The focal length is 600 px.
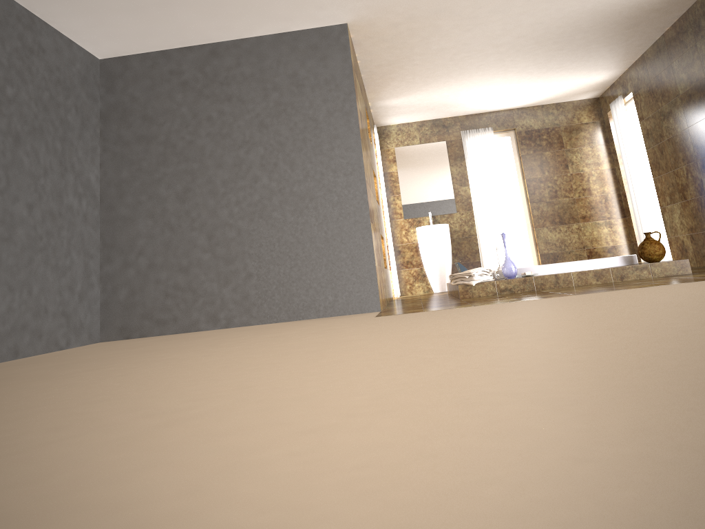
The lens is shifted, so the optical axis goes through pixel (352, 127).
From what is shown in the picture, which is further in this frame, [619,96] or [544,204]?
[544,204]

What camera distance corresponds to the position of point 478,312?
3366mm

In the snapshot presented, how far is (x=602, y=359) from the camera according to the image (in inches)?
53.6

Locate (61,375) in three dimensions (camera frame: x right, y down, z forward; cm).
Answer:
(-121, 103, 247)

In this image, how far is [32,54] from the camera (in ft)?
14.7

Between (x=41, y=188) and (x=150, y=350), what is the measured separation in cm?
180

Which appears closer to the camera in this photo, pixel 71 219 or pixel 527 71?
pixel 71 219

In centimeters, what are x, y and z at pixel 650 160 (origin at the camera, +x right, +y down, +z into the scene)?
(365, 41, 730)

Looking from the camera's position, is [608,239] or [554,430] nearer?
[554,430]

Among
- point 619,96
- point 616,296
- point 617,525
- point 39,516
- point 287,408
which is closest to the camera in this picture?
point 617,525

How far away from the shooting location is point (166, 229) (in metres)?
5.07

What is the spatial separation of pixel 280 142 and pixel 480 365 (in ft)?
12.6

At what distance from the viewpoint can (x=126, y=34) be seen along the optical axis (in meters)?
5.09

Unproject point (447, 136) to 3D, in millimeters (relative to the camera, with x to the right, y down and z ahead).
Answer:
(1426, 137, 8901)

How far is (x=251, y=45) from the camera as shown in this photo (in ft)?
17.7

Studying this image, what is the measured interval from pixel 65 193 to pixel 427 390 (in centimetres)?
421

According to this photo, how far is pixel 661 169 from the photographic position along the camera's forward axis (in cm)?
702

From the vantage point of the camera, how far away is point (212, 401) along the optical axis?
1.39 metres

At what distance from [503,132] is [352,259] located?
4793mm

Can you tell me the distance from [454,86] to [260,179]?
334 cm

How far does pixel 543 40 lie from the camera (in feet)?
20.7

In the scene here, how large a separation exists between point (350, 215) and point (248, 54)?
1728 millimetres

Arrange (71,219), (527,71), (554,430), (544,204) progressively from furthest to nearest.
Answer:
1. (544,204)
2. (527,71)
3. (71,219)
4. (554,430)
